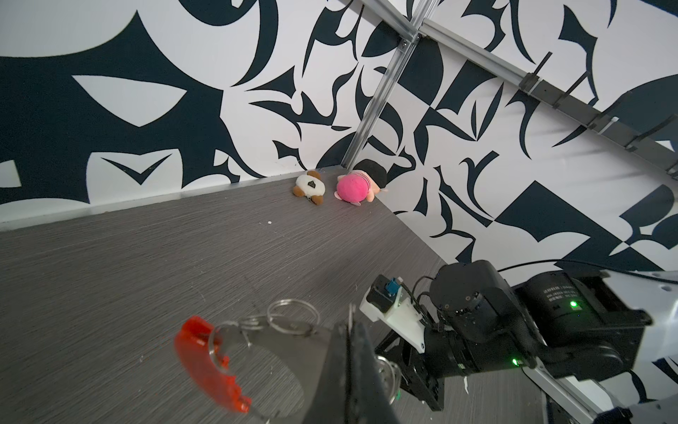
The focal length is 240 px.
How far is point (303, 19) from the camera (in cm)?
43.6
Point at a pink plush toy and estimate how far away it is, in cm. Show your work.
Pixel: (356, 186)
Edges: (338, 180), (375, 194)
Apparent size = √((375 - 338)² + (194 - 180)²) = 40 px
Actual size ≈ 11.4 cm
Depth = focal length × actual size / apparent size = 240 × 11.4 / 40 = 68.4 cm
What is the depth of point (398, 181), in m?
0.81
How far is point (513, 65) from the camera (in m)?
0.56
